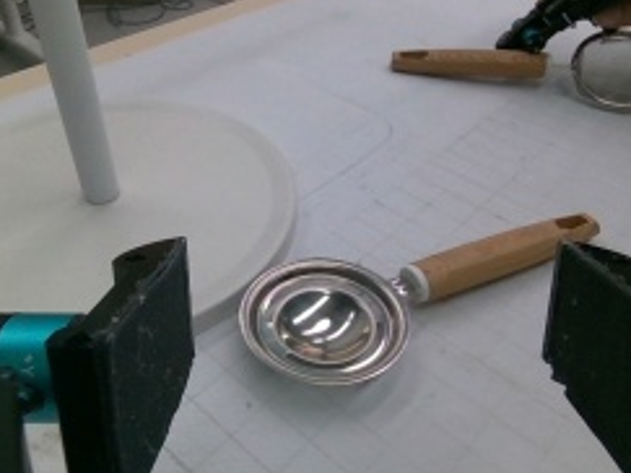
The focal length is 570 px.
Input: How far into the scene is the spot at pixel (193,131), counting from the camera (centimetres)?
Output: approx. 36 centimetres
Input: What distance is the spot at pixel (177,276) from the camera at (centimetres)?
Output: approx. 10 centimetres
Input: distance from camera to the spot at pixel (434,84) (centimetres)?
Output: approx. 45 centimetres
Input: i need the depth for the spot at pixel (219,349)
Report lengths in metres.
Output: approx. 0.25 metres
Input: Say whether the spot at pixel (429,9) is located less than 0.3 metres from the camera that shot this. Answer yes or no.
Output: no
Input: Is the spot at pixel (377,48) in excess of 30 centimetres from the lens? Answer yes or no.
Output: yes
